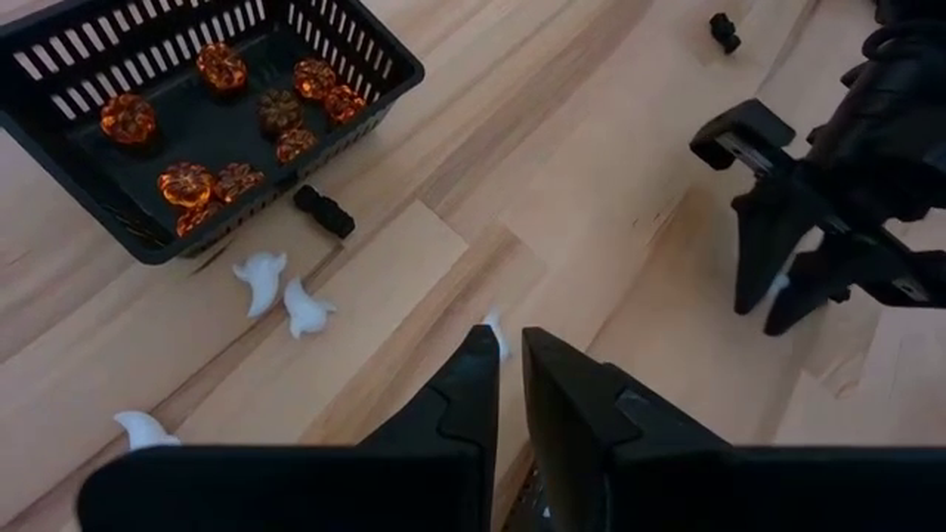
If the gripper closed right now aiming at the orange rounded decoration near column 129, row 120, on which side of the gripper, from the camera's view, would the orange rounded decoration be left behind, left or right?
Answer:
left
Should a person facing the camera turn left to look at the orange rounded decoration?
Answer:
no
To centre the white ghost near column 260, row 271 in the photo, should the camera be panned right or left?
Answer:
left
